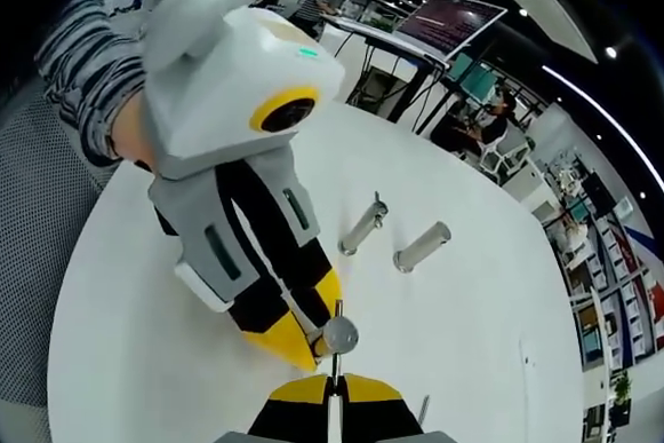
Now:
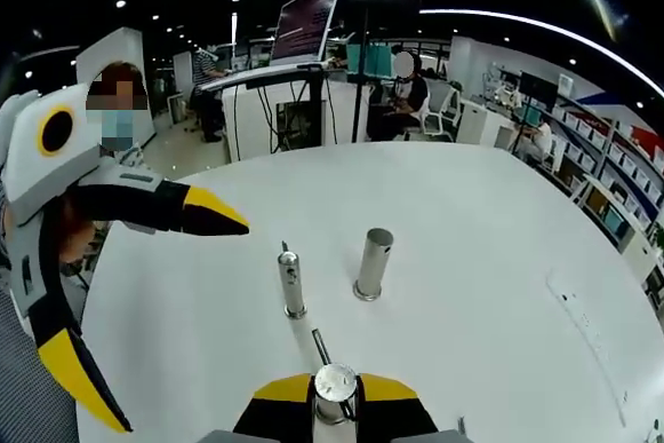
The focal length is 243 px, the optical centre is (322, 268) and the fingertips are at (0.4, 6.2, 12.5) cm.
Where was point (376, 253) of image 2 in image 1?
[432, 240]
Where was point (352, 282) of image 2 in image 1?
[395, 250]
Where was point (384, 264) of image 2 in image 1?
[432, 252]
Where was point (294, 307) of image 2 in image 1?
[351, 244]
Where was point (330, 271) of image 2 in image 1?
[382, 233]
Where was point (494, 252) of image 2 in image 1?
[496, 294]
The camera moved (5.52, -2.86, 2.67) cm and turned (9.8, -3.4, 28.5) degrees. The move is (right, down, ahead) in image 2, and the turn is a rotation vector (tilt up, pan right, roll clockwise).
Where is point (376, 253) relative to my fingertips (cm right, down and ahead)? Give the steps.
Match in image 1: (432, 240)
Lens distortion: too large to triangulate
Depth by eye ≈ 17.0 cm
Right of the camera = (x - centre x) · depth / focal length = (376 - 322) · 17.0 / 243 = 3.8 cm
Down from the camera = (y - centre y) · depth / focal length = (253 - 268) · 17.0 / 243 = -1.0 cm
Offset = (right, down, depth) - fingertips = (3.8, -1.0, 17.0) - (0.4, 6.2, 12.5) = (3.4, -7.2, 4.5) cm
Would the fingertips close on that exact spot? no
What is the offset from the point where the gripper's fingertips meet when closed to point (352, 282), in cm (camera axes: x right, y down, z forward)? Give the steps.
Match in image 1: (395, 250)
Lens distortion: small
With the camera's turn undone = (395, 250) rotated by (-9.8, 3.4, -28.5) degrees = (402, 253)
Disparity in x = 402 - 352 = 50 px
Pixels from centre = 402 - 322 = 80 px
Depth = (focal length · move right - pixels from centre · move ahead) / disparity = (243 · 5.52 - 80 · 2.67) / 50 = (1341.36 - 213.6) / 50 = 1127.76 / 50 = 22.6 cm
Right of the camera = (x - centre x) · depth / focal length = (352 - 322) · 22.6 / 243 = 2.8 cm
Down from the camera = (y - centre y) · depth / focal length = (282 - 268) · 22.6 / 243 = 1.3 cm
Offset = (right, down, depth) - fingertips = (2.8, 1.3, 22.6) - (0.4, 6.2, 12.5) = (2.4, -4.9, 10.1) cm
Would the fingertips close on that exact spot? no
